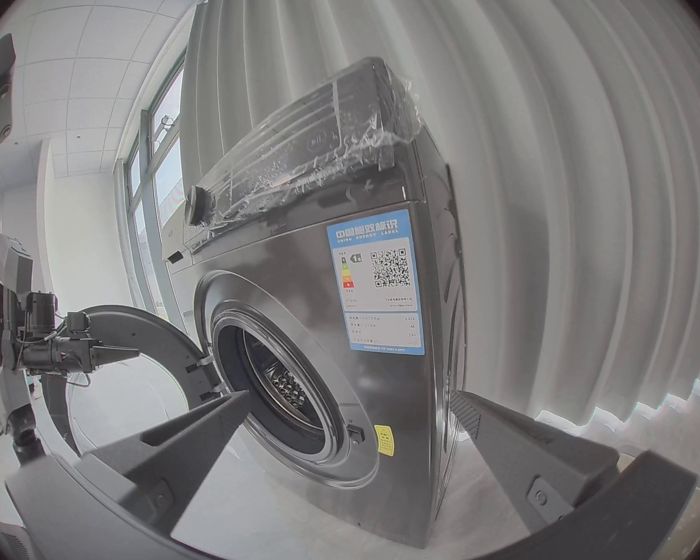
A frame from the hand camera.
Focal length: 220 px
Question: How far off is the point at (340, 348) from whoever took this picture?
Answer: 199mm

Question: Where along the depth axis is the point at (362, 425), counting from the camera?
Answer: 224mm

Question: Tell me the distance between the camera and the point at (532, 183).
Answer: 380mm

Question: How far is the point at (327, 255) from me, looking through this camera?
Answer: 178mm

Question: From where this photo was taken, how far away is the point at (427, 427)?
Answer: 173mm

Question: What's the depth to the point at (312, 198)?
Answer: 168mm

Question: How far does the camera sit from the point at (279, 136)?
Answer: 172mm

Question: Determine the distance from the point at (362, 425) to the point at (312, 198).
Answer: 248mm

